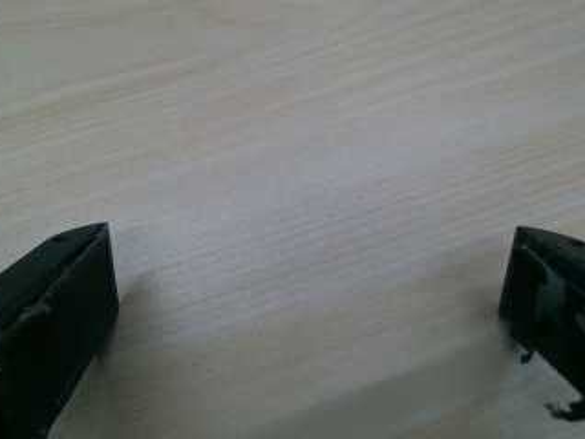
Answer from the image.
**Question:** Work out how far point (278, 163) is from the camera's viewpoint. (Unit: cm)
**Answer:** 11.9 centimeters.

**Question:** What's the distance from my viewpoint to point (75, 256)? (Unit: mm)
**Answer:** 75 millimeters.

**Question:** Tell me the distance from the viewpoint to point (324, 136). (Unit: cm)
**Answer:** 12.3 centimeters.

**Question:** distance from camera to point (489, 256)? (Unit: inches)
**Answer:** 4.3 inches.

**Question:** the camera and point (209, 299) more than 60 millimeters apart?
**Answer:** Yep.

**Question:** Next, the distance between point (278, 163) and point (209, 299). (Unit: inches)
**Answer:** 1.7 inches.

